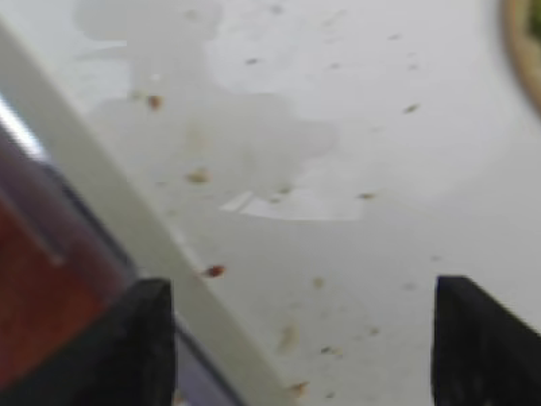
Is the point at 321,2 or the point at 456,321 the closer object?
the point at 456,321

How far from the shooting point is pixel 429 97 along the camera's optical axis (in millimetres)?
200

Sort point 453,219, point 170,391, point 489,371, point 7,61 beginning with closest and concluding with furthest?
point 489,371 < point 170,391 < point 7,61 < point 453,219

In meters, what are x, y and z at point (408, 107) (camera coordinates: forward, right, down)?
(0.200, 0.042, -0.029)

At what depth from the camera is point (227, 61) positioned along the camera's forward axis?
0.189m

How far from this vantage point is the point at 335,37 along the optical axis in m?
0.191

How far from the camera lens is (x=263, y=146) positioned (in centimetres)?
19.7

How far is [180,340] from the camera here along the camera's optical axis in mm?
185

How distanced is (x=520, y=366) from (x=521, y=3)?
0.135 metres

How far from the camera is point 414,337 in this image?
0.723 feet

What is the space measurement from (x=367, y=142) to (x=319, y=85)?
0.92 inches

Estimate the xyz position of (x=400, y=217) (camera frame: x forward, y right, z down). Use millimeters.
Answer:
(209, 41, 5)

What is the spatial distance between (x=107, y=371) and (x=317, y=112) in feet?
0.408

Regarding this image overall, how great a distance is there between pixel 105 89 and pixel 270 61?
4.7 centimetres

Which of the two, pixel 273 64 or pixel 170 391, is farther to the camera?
pixel 273 64

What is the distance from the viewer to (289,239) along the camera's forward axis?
206 millimetres

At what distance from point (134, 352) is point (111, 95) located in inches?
4.20

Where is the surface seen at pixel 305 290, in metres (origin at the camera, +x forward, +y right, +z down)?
(0.211, 0.011, 0.028)

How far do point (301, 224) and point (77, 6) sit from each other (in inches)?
3.52

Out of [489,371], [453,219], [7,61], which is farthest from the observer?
[453,219]

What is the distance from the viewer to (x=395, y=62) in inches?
7.70

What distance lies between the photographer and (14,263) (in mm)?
161

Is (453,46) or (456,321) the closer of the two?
(456,321)
